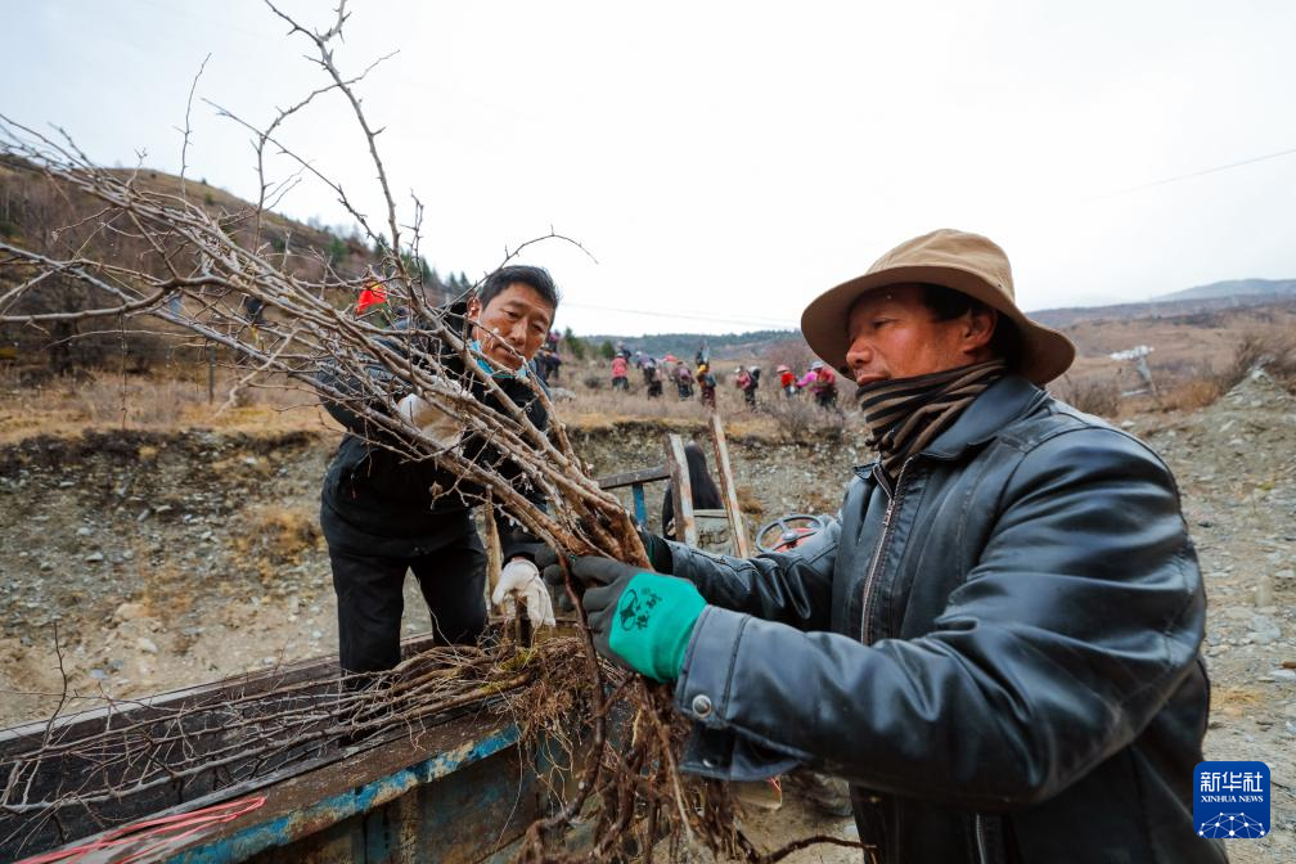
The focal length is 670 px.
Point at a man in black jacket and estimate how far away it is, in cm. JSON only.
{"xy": [430, 499], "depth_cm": 148.0}
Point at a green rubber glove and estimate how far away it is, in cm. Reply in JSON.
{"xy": [639, 616], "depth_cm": 79.5}
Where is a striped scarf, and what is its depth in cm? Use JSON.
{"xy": [919, 408], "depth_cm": 91.4}
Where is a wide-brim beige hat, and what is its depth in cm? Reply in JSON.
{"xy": [952, 273], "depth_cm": 91.2}
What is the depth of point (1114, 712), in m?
0.647
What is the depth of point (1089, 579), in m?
0.663
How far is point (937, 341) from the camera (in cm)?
95.5
